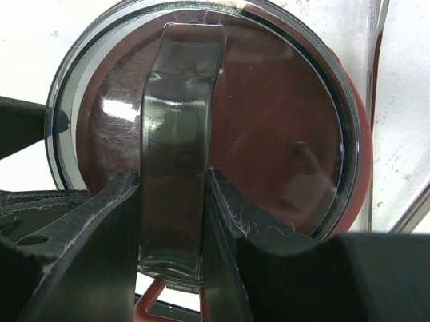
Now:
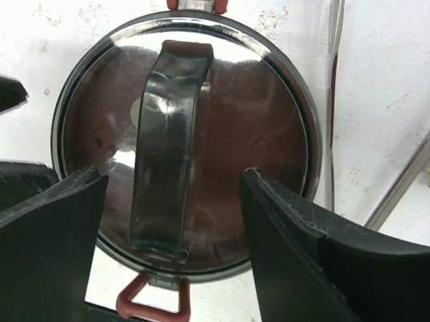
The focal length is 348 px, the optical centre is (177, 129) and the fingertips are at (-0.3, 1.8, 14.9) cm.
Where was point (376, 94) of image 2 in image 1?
[424, 73]
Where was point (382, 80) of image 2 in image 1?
out of view
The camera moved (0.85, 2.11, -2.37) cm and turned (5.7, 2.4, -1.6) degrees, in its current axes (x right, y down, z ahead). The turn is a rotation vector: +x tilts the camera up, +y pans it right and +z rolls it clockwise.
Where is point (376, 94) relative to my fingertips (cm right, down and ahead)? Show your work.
In image 1: (424, 73)
Lens distortion: small
Corrected for the turn = (424, 73) rotated by (-5.7, -2.4, 1.6) degrees = (401, 116)
Shift in x = 401 - 376 = 25 px
Pixels from centre = 401 - 177 = 224 px
Depth = (focal length × move right - pixels from centre × move ahead) / shift = (348 × 0.85 - 224 × (-2.37)) / 25 = (295.8 - (-530.88)) / 25 = 826.68 / 25 = 33.1 cm
Right of the camera ≈ 19.2 cm
Down from the camera ≈ -3.4 cm
Offset = (right, down, depth) - fingertips = (19.2, -3.4, 33.1) - (-0.3, 1.8, 14.9) = (19.5, -5.2, 18.2) cm
If I closed now, would that point be between the fingertips? no
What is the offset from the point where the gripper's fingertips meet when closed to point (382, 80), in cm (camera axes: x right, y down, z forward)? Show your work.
In image 1: out of view, so can't triangulate
Depth by eye ≈ 32.1 cm
Right of the camera ≈ 19.1 cm
Down from the camera ≈ -4.6 cm
Offset = (right, down, depth) - fingertips = (19.1, -4.6, 32.1) - (-0.3, 1.8, 14.9) = (19.4, -6.4, 17.2) cm
If I closed now, would that point be between the fingertips? no
